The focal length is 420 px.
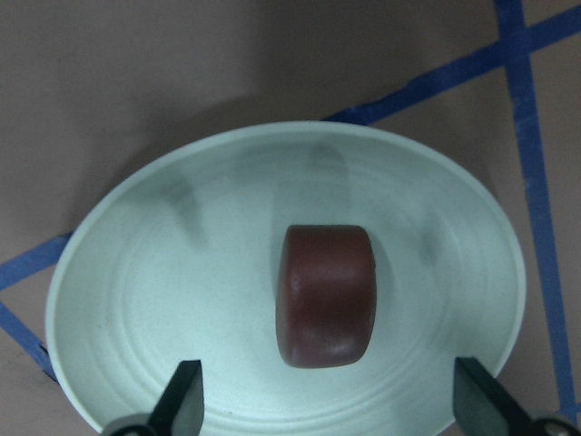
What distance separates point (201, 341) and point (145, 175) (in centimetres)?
9.7

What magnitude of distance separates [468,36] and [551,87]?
42 millimetres

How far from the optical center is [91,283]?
0.165m

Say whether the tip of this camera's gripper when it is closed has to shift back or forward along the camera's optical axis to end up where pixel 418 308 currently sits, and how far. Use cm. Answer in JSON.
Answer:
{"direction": "forward", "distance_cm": 4.5}

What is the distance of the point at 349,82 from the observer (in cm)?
15.5

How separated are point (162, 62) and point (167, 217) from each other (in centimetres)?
5.7

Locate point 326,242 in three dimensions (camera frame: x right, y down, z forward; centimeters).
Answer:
(1.2, 0.8, 15.7)

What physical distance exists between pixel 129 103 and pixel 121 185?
0.112 ft

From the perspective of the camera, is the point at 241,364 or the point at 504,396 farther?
the point at 241,364

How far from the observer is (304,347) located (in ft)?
0.513

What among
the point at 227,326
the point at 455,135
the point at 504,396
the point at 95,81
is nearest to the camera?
the point at 504,396

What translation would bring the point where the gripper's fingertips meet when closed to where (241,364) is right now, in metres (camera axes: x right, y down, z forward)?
(-0.038, 0.015, 0.051)

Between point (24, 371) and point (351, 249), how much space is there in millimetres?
171

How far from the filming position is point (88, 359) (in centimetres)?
18.0

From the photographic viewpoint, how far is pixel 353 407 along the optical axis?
230 mm

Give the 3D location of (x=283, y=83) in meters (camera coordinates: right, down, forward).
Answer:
(-0.003, -0.050, 0.153)

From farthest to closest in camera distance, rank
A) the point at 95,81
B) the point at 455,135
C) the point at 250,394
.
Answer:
the point at 250,394 → the point at 455,135 → the point at 95,81

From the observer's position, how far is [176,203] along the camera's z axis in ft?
0.532

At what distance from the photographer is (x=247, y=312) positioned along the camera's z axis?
19.6 cm

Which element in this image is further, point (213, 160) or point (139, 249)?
point (139, 249)

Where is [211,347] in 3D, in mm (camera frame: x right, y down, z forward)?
(-39, 62, 203)

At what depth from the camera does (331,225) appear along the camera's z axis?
0.171 metres

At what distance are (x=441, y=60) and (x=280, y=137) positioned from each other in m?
0.068

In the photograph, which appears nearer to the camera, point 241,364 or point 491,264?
point 491,264

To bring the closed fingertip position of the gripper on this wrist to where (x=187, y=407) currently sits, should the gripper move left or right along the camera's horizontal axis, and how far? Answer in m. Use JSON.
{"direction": "left", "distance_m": 0.043}

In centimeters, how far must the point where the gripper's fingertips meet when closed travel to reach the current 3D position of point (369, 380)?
7.6

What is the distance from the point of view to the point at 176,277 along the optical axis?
0.182m
